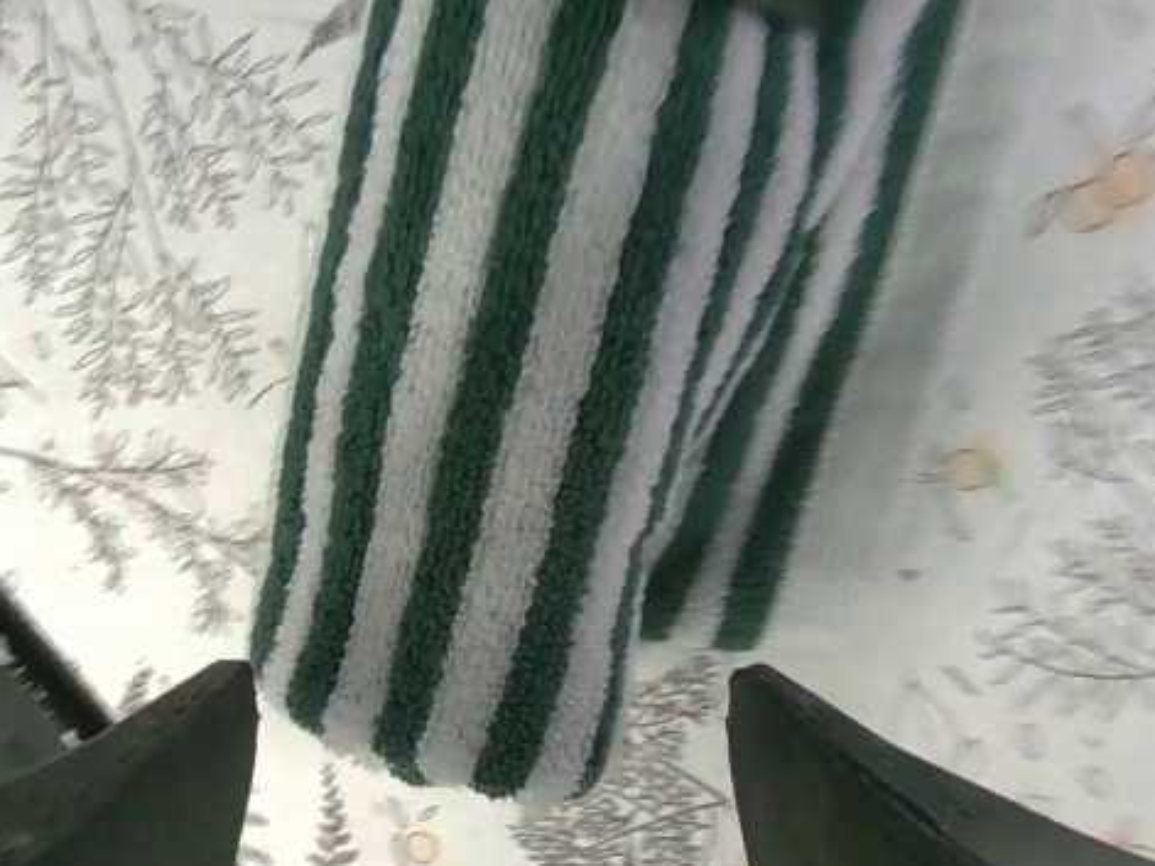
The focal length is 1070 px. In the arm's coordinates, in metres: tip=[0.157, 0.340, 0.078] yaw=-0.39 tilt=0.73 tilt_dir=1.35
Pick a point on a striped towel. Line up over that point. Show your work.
Striped towel: pixel (626, 155)
Spot straight below the gripper: (502, 660)
Gap right in the image ≈ 0.017 m
Gap up in the image ≈ 0.071 m
Image right, in the arm's axes = (cos(yaw), sin(yaw)) = (cos(-0.39), sin(-0.39)) = (0.925, -0.380)
Image up, in the arm's axes = (-sin(yaw), cos(yaw)) = (0.380, 0.925)
Move = gap right · image right + gap up · image up = 0.017 · (0.925, -0.380) + 0.071 · (0.380, 0.925) = (0.043, 0.059) m
New position = tip + move = (0.157, 0.340) + (0.043, 0.059) = (0.200, 0.399) m
Distance to move = √(0.043² + 0.059²) = 0.073 m
Already lined up (within 0.02 m)? 0.073 ≥ 0.02, so no
